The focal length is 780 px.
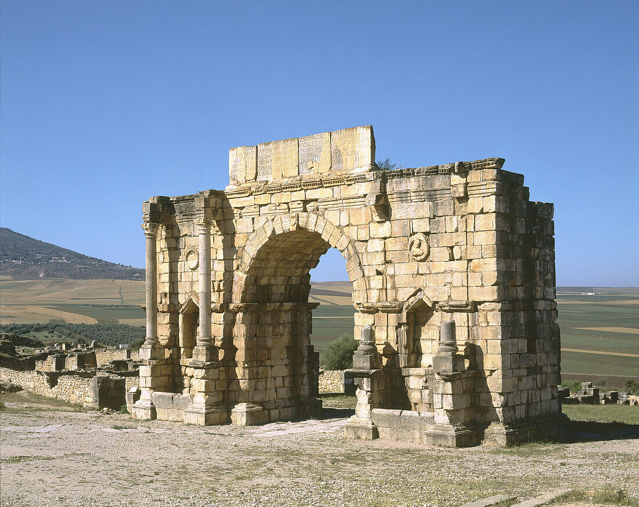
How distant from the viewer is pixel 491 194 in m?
13.0

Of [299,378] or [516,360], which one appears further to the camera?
[299,378]

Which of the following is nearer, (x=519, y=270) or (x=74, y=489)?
(x=74, y=489)

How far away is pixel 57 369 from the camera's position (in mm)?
26984

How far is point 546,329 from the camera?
1418 centimetres

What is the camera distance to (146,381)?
57.2 ft

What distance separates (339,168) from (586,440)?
673 centimetres

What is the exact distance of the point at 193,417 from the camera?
16.2 m

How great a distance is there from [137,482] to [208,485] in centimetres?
90

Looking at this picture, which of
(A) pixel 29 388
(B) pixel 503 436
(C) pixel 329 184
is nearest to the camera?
(B) pixel 503 436

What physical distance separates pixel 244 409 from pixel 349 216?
4598mm

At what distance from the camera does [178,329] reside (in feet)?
58.1

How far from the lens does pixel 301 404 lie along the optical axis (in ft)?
57.1

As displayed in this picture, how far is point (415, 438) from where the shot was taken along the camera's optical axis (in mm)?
13258

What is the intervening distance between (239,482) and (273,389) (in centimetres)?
671

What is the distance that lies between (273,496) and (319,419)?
7604 millimetres

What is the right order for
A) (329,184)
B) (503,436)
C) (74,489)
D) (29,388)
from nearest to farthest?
1. (74,489)
2. (503,436)
3. (329,184)
4. (29,388)

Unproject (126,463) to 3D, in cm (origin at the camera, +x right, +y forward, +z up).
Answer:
(-280, 1140, -306)

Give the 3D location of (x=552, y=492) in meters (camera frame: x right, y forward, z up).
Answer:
(2.70, 9.06, -2.77)

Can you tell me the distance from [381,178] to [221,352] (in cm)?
517

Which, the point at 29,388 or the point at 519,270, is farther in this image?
the point at 29,388

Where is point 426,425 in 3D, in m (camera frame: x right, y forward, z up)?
(1.79, 13.13, -2.88)

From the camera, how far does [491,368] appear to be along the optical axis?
42.6 ft
